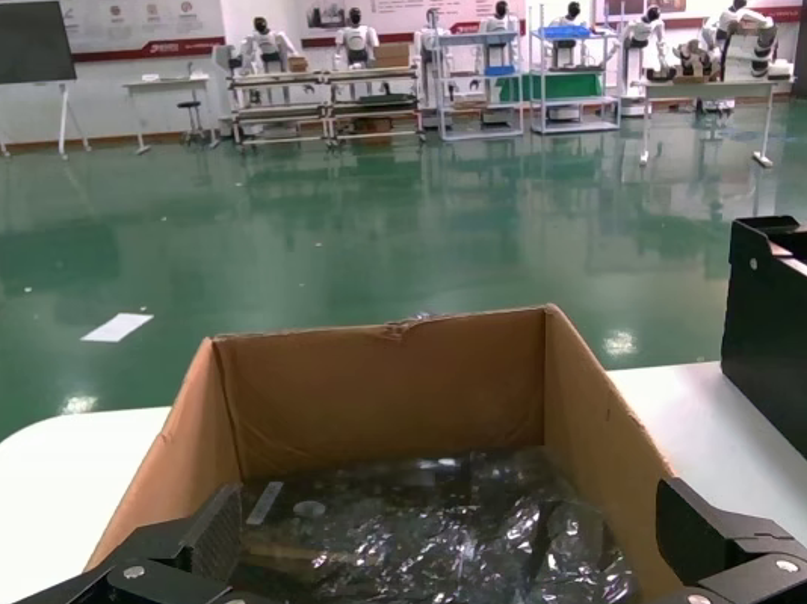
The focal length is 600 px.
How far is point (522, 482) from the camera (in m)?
0.424
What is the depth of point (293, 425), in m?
0.423
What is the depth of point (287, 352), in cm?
40.3
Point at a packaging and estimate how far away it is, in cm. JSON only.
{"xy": [278, 403], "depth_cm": 41.7}
